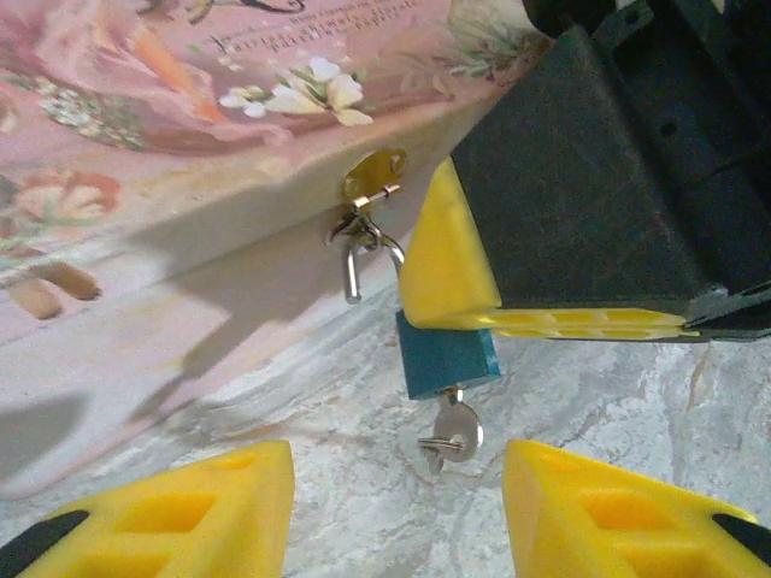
Aligning the fingers with the blue padlock near [445, 355], as seen in the wrist camera, takes a vertical move of 0.6 centimeters up.
The depth at the shackle near [352, 270] is 14.7 centimeters.
Along where the gripper points, the separation between its tips and the blue padlock near [445, 355] is 3.1 centimeters.
The jaws are nearer to one of the brass hasp near [374, 175] and the pink flowered box near [182, 110], namely the brass hasp.
For the fingers to line up with the shackle near [352, 270], the hand should shift 1.4 centimeters left.
The sideways correction needed to align the end effector with the blue padlock near [445, 355] is 1.2 centimeters right.
For the jaws to point directly at the shackle near [352, 270], the camera frame direction is up.
